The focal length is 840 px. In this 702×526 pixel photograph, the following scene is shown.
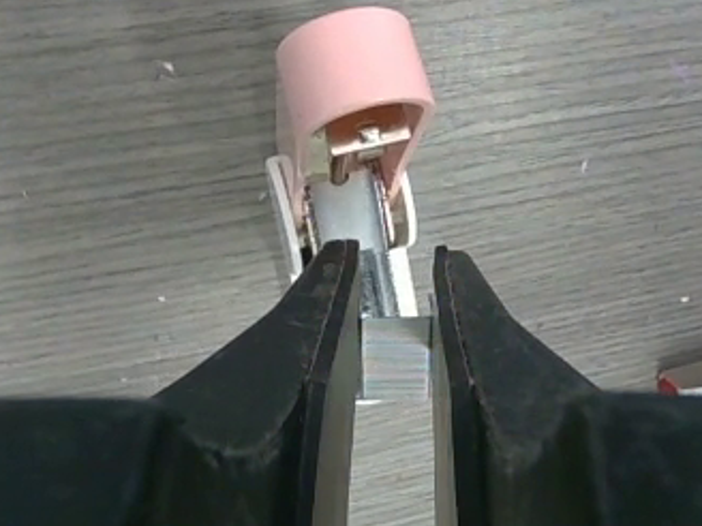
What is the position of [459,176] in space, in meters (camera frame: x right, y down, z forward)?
(0.026, -0.021, 0.200)

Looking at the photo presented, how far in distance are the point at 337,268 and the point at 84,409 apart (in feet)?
0.31

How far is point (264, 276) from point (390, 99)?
8.8cm

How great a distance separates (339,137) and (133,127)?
7.0 centimetres

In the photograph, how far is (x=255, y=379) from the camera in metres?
0.09

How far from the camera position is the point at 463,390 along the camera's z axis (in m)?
0.09

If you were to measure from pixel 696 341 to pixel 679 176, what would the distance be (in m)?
0.05

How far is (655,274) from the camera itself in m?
0.22

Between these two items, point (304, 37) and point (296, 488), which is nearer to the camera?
point (296, 488)

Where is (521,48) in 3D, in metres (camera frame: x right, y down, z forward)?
(0.040, -0.051, 0.192)

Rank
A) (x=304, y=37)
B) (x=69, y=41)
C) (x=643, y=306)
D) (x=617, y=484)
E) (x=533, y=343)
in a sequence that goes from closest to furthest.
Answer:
(x=617, y=484)
(x=533, y=343)
(x=304, y=37)
(x=69, y=41)
(x=643, y=306)

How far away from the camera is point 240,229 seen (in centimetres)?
19.4

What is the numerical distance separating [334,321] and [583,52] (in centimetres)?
12.0

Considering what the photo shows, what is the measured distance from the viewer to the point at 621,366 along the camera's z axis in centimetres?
22.9

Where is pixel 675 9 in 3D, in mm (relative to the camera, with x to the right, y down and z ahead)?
(80, -62, 197)

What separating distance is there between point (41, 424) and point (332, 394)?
6.4 cm

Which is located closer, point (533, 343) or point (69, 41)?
point (533, 343)

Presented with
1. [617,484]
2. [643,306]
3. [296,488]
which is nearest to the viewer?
[617,484]

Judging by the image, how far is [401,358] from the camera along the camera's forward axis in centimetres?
14.6

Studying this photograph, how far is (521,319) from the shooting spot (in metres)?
0.22

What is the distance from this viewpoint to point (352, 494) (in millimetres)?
225

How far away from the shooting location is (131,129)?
0.18 meters
